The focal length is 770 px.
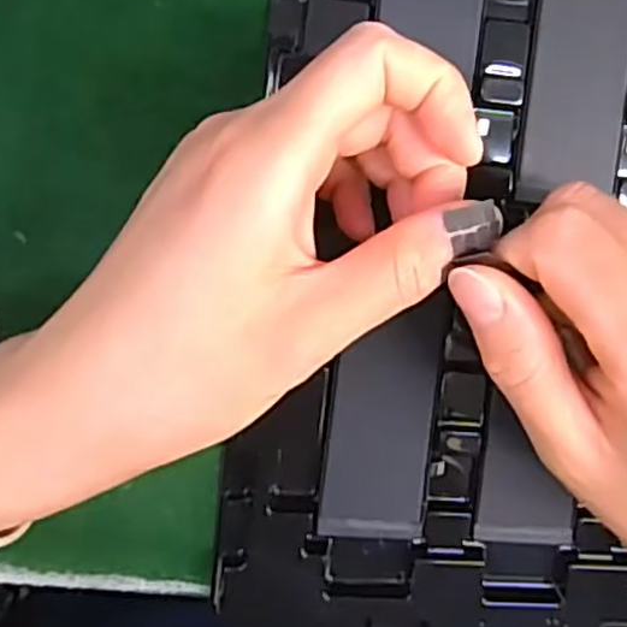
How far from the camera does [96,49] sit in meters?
0.263

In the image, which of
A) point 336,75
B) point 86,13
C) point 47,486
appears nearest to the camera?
point 336,75

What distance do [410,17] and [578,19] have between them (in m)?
0.061

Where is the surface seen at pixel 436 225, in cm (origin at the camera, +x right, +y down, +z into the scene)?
(3.1, -2.2, 18.9)

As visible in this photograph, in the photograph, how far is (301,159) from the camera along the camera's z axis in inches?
6.89

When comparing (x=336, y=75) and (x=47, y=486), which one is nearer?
(x=336, y=75)

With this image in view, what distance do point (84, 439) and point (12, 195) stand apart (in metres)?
0.119

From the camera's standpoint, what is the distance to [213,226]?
0.580 ft

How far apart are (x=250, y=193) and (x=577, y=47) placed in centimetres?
15.1

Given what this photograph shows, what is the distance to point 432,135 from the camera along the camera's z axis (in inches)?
7.57

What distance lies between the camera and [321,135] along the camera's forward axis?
17.7 cm

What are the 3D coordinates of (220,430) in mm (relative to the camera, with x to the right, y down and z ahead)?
(-21, 26, 197)

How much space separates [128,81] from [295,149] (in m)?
0.118

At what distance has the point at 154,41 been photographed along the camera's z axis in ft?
0.859

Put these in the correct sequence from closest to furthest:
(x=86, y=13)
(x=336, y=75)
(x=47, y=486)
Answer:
(x=336, y=75)
(x=47, y=486)
(x=86, y=13)

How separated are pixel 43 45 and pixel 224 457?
6.25 inches

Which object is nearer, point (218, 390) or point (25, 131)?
point (218, 390)

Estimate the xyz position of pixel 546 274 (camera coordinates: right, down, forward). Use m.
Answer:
(0.056, -0.009, 0.181)

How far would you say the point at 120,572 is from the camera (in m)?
0.313

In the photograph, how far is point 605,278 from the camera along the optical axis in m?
0.175

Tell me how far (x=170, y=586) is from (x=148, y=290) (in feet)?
0.541

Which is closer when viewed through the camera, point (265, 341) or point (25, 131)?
point (265, 341)

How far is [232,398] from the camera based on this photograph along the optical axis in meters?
0.192
